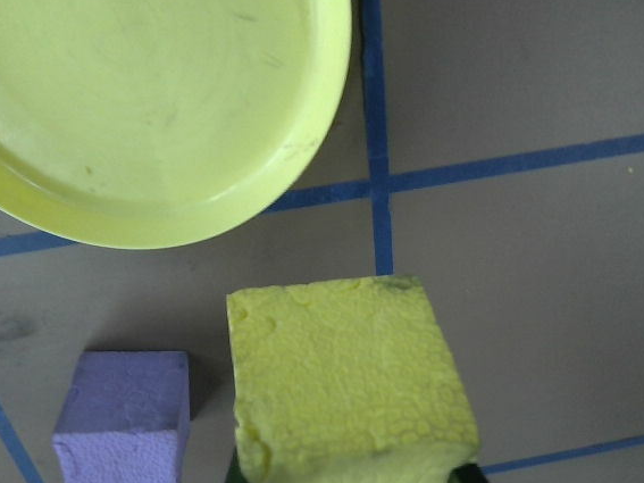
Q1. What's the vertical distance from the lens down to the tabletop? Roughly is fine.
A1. The camera is at 0.24 m.

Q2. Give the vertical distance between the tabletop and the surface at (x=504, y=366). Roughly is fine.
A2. It's 0.00 m up.

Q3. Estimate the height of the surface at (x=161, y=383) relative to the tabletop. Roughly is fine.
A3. Its height is 0.03 m.

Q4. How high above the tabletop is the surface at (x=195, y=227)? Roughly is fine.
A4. Its height is 0.02 m.

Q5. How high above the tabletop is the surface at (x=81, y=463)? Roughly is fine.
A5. It's 0.06 m up.

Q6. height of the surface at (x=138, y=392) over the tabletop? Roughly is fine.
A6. It's 0.04 m up.

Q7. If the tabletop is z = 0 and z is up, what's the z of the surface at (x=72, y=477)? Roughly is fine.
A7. It's 0.06 m up.

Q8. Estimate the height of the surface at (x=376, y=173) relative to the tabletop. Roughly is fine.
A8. It's 0.00 m up.

